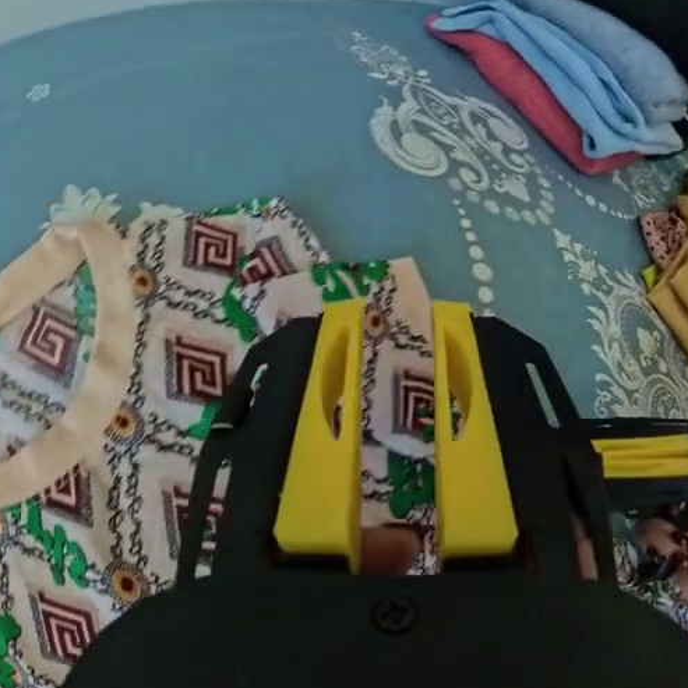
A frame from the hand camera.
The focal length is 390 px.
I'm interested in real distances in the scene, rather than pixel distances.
- measured distance the spot at (92,514) to the spot at (603,384): 36.6 cm
- point-to-point distance the spot at (447,62)–the spot at (85,318): 49.3 cm
- 3D dist the spot at (392,14) to the spot at (211,176): 41.6 cm
- depth to the spot at (124,81): 25.1 cm
